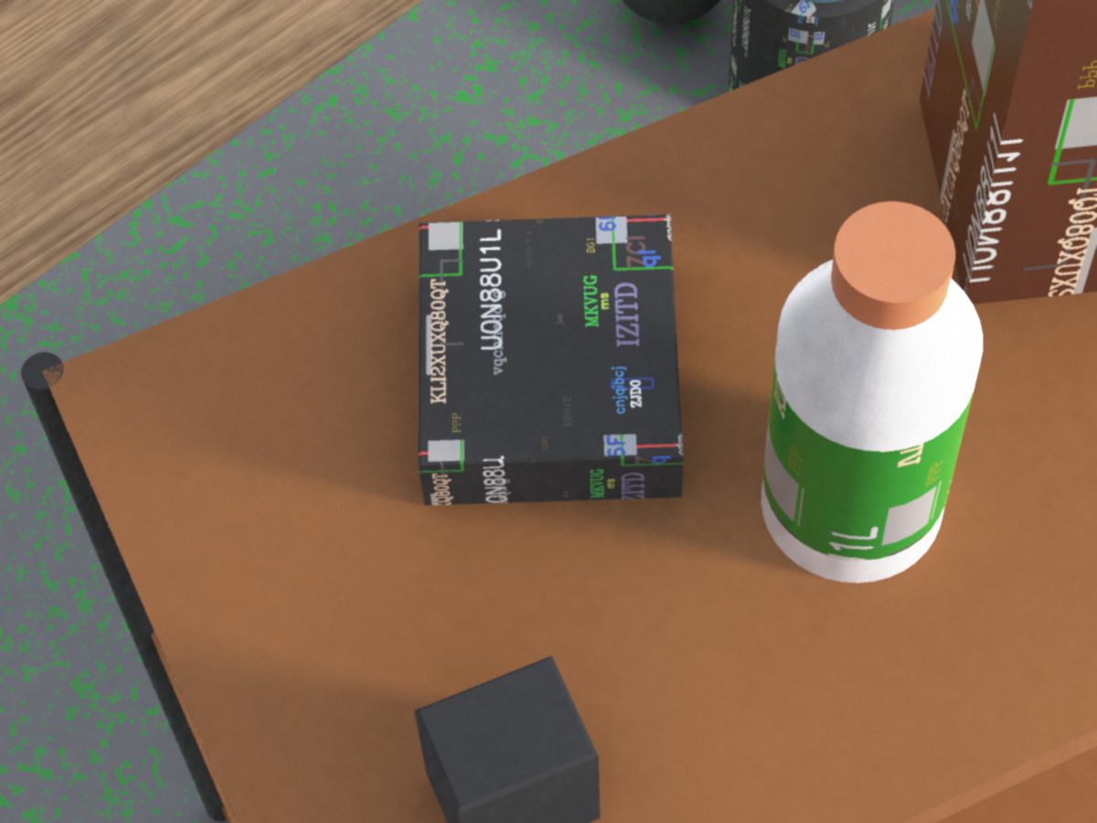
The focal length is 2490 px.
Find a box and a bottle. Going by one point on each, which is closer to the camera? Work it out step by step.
Box: at (548, 360), depth ~ 73.5 cm
Bottle: at (869, 398), depth ~ 64.0 cm
Comparison: 64.0 < 73.5
Closer to the camera: bottle
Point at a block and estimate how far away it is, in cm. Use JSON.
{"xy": [511, 752], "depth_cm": 65.2}
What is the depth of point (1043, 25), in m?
0.650
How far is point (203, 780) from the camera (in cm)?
106.1
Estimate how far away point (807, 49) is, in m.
1.200
